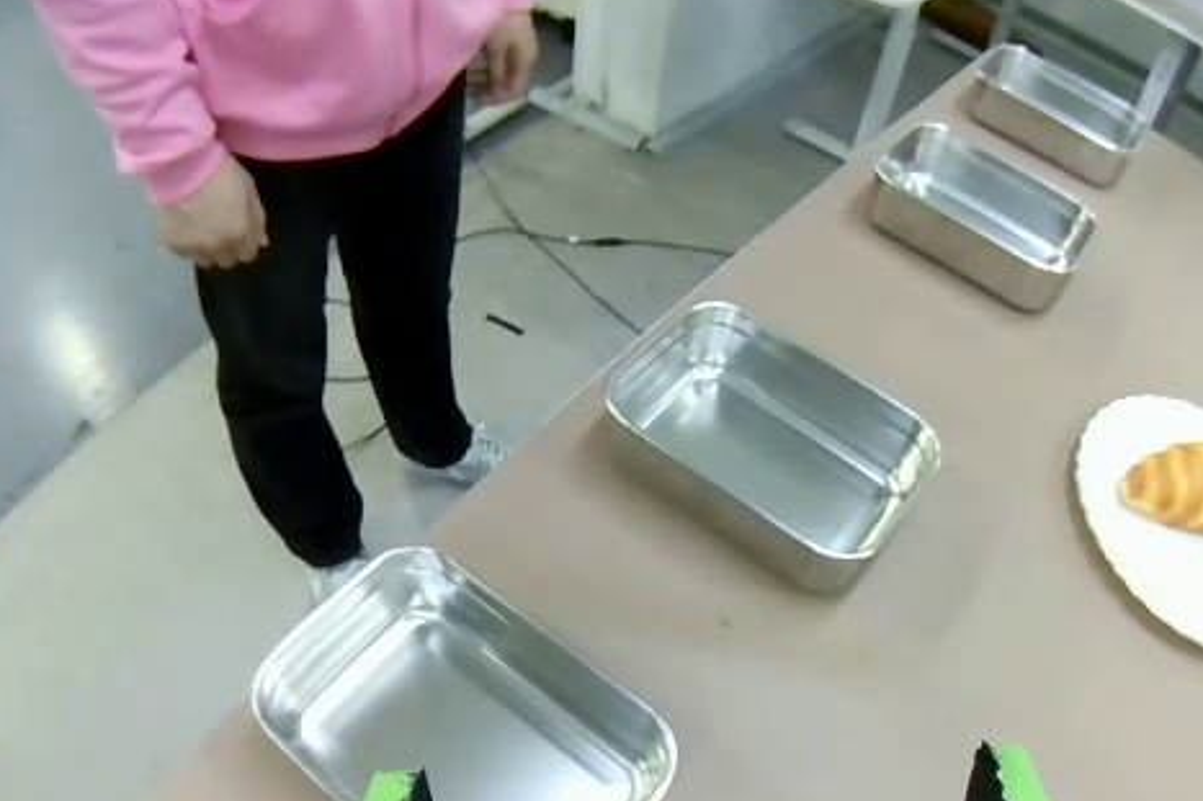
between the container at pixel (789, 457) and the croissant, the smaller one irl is the croissant.
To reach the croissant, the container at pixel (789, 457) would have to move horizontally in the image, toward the right.
